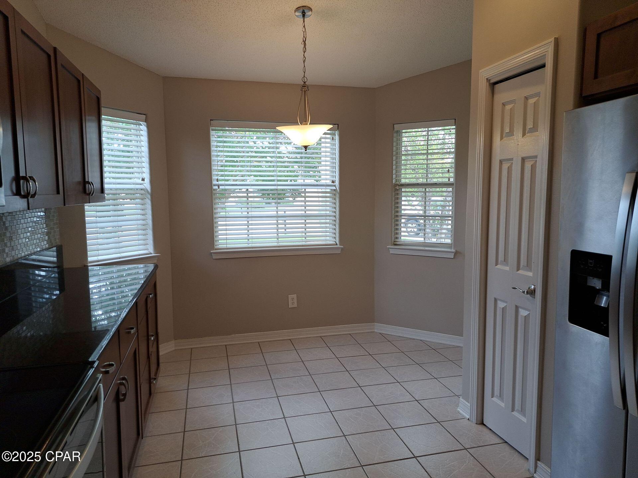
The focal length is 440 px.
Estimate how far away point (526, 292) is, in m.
2.26
